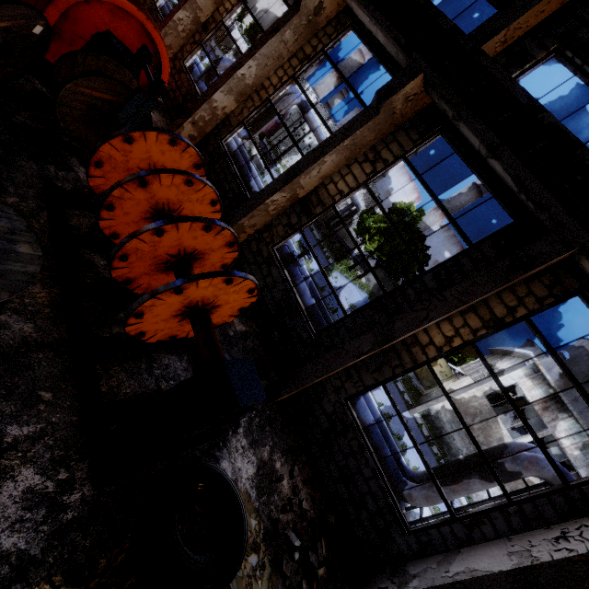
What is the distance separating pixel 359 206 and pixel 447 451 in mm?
24676

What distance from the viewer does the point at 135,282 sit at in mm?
4645

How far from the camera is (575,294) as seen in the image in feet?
17.9

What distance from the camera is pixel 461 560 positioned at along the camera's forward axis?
5332 mm

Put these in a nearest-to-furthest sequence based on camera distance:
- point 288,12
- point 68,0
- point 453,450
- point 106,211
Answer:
point 106,211
point 68,0
point 288,12
point 453,450

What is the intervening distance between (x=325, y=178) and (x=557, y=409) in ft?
87.7

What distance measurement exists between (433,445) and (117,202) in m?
25.2

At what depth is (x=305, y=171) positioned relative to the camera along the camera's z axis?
7.38 metres

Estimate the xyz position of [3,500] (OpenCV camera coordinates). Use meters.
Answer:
(-2.59, 1.83, 2.62)

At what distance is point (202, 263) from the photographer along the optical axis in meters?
4.97

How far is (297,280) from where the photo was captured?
1147 cm

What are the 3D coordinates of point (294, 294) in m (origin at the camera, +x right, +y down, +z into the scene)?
(0.01, -0.01, 7.91)

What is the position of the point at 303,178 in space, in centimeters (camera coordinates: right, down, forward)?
(22, -299, 755)

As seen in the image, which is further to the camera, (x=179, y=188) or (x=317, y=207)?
(x=317, y=207)

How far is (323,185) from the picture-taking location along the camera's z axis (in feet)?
26.2

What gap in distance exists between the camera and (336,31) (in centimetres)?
854

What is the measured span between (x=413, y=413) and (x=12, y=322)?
24.2 metres

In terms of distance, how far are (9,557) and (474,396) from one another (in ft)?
94.9

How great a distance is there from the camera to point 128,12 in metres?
6.27

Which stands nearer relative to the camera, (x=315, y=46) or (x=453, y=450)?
(x=315, y=46)

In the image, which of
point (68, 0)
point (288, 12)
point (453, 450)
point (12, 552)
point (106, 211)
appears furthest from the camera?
point (453, 450)

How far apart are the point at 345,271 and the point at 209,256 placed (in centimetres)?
2962

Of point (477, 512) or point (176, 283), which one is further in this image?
point (477, 512)
